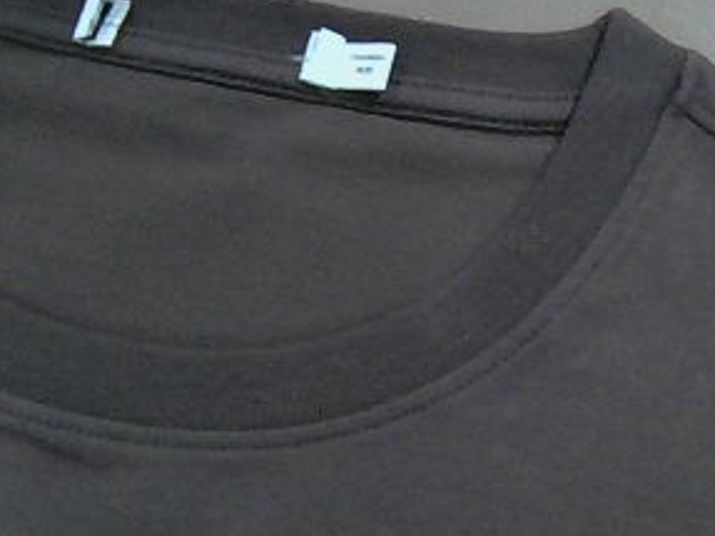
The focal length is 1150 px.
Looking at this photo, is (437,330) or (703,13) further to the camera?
(703,13)

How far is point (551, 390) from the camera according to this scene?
22.3 centimetres

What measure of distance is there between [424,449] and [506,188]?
2.33 inches

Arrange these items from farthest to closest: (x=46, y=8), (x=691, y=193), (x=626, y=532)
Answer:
1. (x=46, y=8)
2. (x=691, y=193)
3. (x=626, y=532)

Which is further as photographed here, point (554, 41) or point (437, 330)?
point (554, 41)

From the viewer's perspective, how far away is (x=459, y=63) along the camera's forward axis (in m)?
0.253

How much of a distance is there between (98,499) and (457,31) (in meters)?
0.124

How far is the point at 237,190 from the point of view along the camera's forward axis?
0.799 feet

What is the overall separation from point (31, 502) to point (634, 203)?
133mm

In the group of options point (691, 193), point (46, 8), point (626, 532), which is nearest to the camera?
point (626, 532)

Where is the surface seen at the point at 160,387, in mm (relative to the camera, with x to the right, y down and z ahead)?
(-38, 23, 226)

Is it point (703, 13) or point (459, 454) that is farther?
point (703, 13)

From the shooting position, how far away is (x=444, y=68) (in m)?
0.253

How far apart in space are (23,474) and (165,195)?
0.063 metres

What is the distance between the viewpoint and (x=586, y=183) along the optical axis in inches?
9.45

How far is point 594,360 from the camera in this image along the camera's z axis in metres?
0.225

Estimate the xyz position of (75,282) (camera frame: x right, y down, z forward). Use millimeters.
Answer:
(-56, 3, 236)

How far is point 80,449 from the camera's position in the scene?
0.728ft

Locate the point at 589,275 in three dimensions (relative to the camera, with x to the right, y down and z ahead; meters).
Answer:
(0.047, 0.001, 0.232)

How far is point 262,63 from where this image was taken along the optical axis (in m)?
0.255

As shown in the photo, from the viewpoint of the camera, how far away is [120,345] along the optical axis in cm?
23.0

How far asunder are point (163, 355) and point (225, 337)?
0.49 inches

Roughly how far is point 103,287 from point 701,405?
121 millimetres
